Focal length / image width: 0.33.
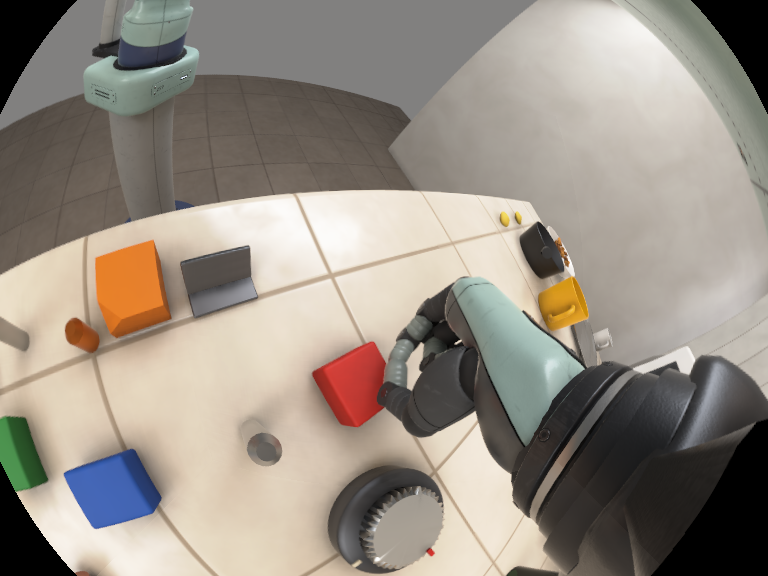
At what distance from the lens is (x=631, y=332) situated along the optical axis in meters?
1.02

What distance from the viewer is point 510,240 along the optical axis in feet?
1.79

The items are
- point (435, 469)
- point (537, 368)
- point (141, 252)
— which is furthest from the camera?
point (435, 469)

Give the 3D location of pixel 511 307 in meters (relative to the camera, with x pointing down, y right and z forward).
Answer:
(0.009, 0.056, 0.101)

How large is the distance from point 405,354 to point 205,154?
1.51m

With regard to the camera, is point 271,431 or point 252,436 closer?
point 252,436

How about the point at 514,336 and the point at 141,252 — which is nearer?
the point at 514,336

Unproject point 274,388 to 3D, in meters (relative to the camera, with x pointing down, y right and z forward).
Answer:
(0.074, -0.080, 0.164)

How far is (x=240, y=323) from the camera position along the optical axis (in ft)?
0.55

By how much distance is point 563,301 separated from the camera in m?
0.45

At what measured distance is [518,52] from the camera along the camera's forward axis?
0.98 meters

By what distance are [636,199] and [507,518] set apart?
5.282 feet

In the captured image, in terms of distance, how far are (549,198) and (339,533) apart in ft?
5.58

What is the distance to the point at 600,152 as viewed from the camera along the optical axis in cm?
92.4

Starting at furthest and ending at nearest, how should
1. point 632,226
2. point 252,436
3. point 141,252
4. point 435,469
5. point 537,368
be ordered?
point 632,226 > point 435,469 > point 141,252 > point 252,436 > point 537,368

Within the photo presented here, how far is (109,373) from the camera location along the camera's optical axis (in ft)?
0.30

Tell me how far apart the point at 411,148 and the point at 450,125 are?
1.319 feet

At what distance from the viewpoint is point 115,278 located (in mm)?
97

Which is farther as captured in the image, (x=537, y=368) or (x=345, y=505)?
(x=345, y=505)

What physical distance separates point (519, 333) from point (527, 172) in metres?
1.66

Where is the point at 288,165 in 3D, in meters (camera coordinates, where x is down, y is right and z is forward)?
(-0.726, -0.566, 1.312)

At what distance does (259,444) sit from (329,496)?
11.6 centimetres

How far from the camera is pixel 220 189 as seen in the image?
39.63 inches
